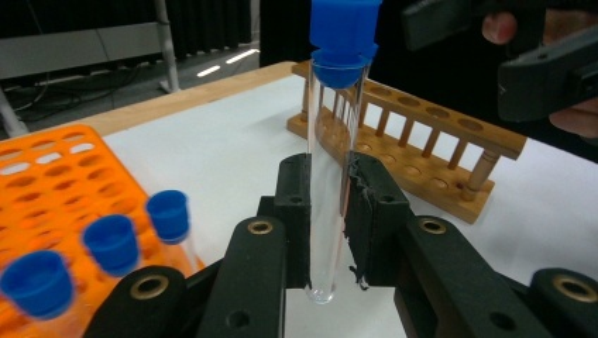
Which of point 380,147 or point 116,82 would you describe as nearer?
point 380,147

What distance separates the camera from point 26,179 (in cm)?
22.4

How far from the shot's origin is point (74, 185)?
0.734ft

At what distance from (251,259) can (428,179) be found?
29.9 centimetres

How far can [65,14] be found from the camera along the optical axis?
1571 millimetres

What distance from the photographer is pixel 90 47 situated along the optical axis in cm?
140.9

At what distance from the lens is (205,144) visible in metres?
0.360

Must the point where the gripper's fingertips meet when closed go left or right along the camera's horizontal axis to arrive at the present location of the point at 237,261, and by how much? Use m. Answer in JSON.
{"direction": "left", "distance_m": 0.022}

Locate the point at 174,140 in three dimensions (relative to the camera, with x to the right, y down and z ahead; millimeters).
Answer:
(-148, -35, 361)

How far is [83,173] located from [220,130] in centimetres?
17.7

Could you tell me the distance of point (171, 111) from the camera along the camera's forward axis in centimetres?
45.2

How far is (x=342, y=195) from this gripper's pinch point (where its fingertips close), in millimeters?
31

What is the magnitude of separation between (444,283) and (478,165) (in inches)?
10.63

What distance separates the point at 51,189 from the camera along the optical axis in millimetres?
216

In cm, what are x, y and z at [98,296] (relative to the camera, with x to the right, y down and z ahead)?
(-10.6, 6.7, 16.0)

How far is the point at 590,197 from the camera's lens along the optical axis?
1.148 feet

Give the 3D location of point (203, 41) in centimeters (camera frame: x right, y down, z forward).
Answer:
(-71.0, -95.3, 226.8)

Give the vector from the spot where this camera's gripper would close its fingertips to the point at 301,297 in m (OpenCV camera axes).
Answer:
(-0.008, 0.085, 0.107)

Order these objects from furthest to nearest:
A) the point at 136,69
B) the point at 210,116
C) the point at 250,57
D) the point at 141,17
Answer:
the point at 250,57, the point at 136,69, the point at 141,17, the point at 210,116

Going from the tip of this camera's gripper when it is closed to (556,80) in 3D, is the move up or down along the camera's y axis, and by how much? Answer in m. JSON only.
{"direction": "up", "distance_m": 0.040}

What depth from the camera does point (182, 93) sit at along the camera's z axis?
50.2 centimetres

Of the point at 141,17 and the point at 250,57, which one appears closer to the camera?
the point at 141,17

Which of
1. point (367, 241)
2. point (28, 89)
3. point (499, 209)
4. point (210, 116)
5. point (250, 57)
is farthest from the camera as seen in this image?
point (250, 57)

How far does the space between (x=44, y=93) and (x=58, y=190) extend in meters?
1.935

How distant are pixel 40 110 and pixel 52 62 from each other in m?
0.334

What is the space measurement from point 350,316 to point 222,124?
280 millimetres

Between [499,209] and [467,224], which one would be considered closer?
[467,224]
